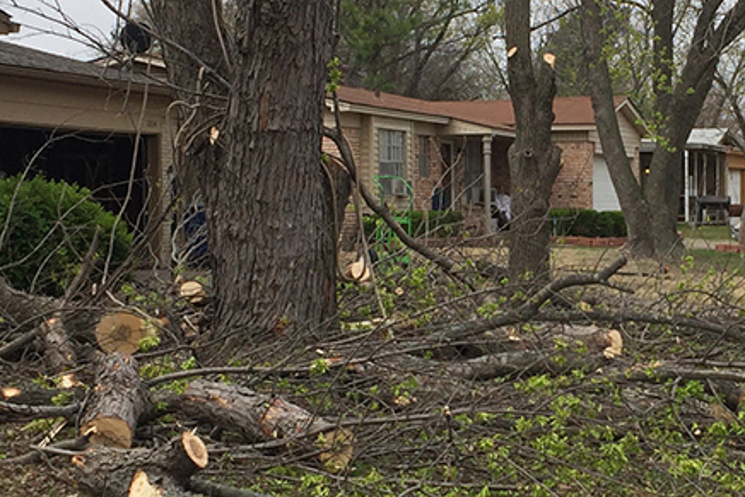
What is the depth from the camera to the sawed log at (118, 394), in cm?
510.5
